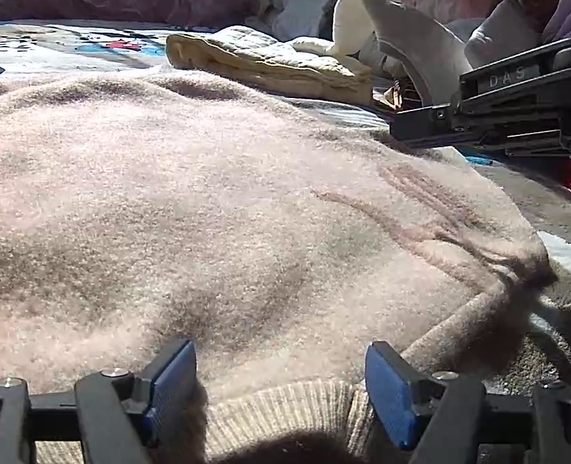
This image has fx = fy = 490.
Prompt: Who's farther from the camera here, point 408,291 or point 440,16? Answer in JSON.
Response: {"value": "point 440,16"}

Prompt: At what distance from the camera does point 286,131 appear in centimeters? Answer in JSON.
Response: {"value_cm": 38.9}

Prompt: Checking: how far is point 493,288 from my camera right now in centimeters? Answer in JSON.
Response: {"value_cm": 22.3}

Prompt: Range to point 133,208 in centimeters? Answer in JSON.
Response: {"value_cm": 22.2}

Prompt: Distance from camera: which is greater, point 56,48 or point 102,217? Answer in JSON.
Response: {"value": "point 56,48"}

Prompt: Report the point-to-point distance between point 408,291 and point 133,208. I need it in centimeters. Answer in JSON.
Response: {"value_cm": 13.1}

